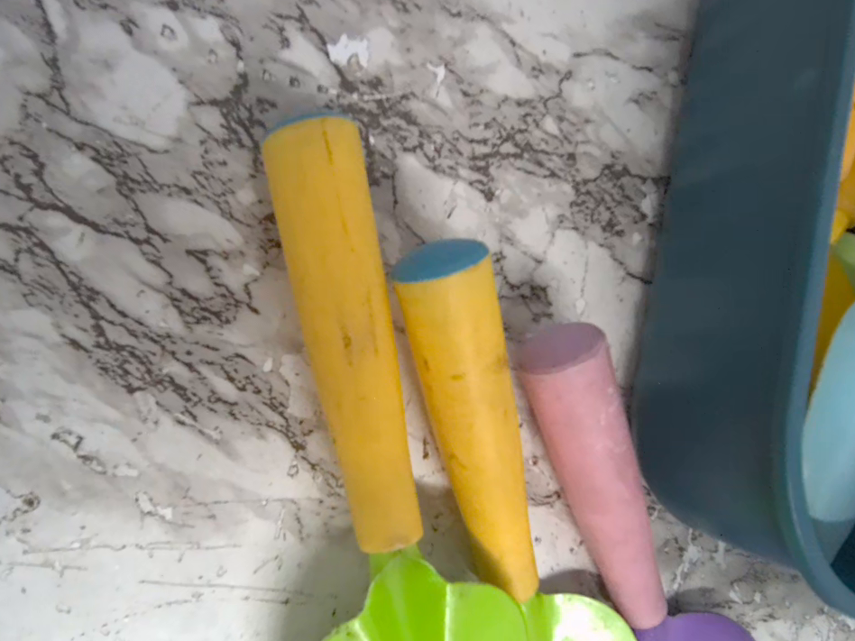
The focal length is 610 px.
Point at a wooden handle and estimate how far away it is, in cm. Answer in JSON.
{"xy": [315, 162], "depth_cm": 14.4}
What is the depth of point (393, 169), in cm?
17.9
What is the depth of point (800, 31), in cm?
17.1
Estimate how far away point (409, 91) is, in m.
0.181
